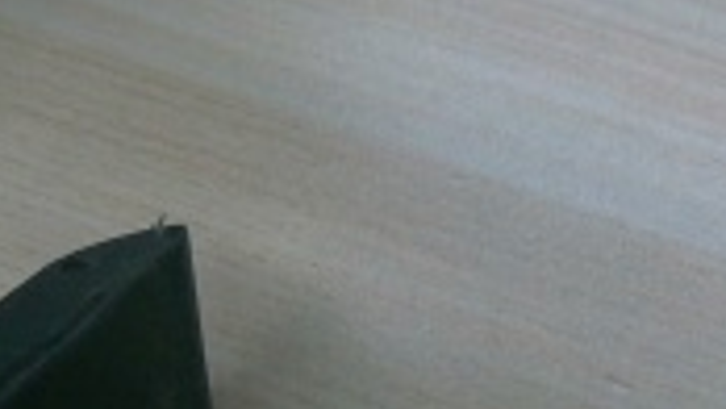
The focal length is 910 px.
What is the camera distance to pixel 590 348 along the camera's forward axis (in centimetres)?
9.9

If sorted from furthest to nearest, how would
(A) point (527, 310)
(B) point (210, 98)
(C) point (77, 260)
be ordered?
(B) point (210, 98) > (A) point (527, 310) > (C) point (77, 260)

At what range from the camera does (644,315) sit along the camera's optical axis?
10.0 centimetres

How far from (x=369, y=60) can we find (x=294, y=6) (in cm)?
1.4

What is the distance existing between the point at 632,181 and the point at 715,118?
0.56 inches

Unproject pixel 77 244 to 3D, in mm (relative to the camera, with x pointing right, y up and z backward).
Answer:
(-33, -5, -119)

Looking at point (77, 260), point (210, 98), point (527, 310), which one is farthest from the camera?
point (210, 98)

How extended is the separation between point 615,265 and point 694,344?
0.043ft

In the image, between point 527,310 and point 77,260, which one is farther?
point 527,310

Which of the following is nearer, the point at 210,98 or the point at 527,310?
the point at 527,310

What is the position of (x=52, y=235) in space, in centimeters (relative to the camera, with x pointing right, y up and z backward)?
(-3.6, -0.4, -12.0)

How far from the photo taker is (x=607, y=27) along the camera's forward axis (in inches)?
4.65

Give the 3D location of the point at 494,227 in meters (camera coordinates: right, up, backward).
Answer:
(0.016, -0.003, -0.108)

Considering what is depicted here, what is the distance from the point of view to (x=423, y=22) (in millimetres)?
124

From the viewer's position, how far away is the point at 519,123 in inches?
4.50

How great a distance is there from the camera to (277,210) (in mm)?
115

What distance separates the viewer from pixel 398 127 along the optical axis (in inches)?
4.62

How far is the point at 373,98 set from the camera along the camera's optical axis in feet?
0.39

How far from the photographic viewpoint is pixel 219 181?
4.68 inches

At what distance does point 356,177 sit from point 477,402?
0.106ft

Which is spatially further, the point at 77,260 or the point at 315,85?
the point at 315,85

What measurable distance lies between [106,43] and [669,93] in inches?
2.99

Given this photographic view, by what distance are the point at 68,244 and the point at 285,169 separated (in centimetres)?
2.7
